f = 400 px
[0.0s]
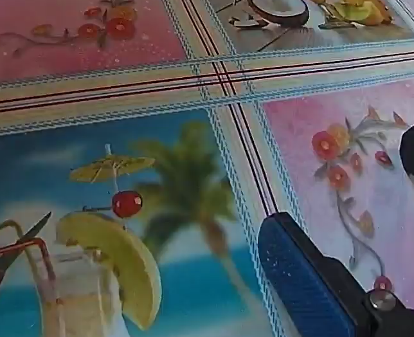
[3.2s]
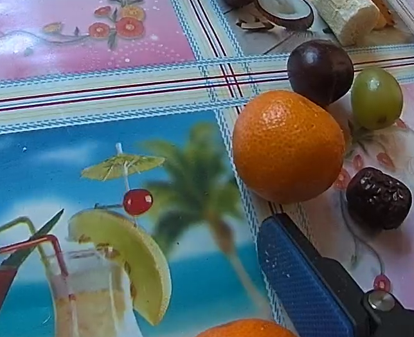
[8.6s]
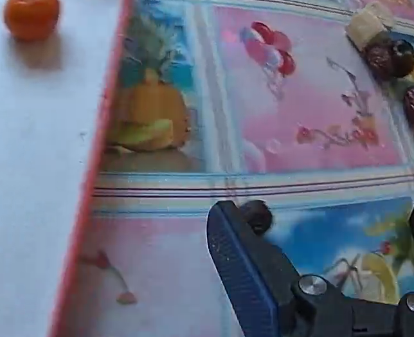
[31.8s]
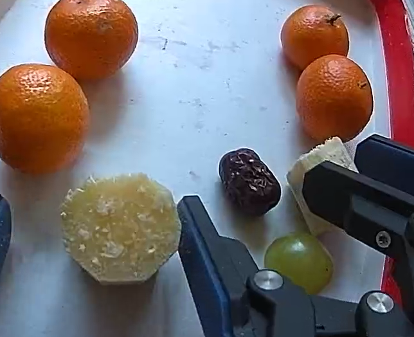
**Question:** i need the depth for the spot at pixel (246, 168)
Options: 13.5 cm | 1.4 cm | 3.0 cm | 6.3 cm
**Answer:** 13.5 cm

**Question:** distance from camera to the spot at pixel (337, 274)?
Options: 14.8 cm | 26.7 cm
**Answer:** 14.8 cm

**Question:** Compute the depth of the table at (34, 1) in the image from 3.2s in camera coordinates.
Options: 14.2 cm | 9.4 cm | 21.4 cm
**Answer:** 14.2 cm

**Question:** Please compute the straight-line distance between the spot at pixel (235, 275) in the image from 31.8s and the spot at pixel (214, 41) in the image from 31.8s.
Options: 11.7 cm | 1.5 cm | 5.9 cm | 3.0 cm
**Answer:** 11.7 cm

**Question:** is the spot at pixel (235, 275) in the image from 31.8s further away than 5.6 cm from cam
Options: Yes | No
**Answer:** Yes

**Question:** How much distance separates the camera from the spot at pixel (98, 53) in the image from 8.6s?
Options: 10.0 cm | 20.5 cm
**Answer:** 20.5 cm

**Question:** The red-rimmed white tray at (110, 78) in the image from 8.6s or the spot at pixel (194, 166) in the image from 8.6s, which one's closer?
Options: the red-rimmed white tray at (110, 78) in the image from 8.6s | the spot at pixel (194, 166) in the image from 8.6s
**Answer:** the red-rimmed white tray at (110, 78) in the image from 8.6s

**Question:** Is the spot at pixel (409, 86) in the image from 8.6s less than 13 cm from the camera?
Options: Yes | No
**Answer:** No

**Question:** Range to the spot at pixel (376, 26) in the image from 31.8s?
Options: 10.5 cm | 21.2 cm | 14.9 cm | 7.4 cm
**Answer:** 21.2 cm

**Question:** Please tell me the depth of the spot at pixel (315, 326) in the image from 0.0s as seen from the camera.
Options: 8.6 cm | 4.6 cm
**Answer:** 8.6 cm

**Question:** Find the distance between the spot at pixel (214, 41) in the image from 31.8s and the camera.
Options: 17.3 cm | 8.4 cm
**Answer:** 17.3 cm

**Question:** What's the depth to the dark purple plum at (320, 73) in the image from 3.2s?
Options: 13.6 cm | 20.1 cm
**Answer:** 13.6 cm

